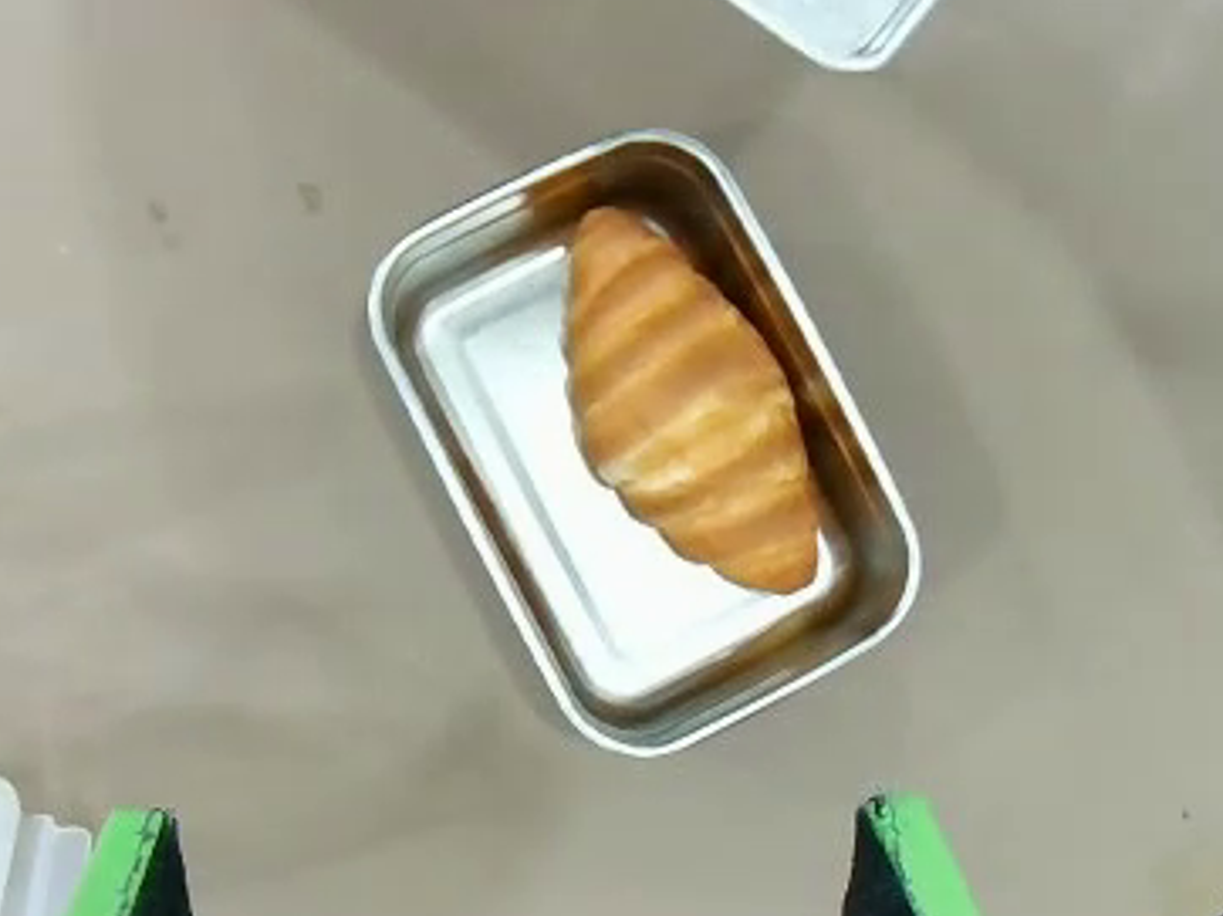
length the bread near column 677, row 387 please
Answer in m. I'd put the bread near column 677, row 387 at 0.120 m.
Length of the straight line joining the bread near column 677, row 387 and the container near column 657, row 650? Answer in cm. It's about 9.7 cm.
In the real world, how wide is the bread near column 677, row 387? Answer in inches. I'd say 2.7 in.
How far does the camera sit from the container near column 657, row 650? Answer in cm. It's about 42.7 cm away.
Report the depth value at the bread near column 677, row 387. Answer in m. I'd estimate 0.390 m.
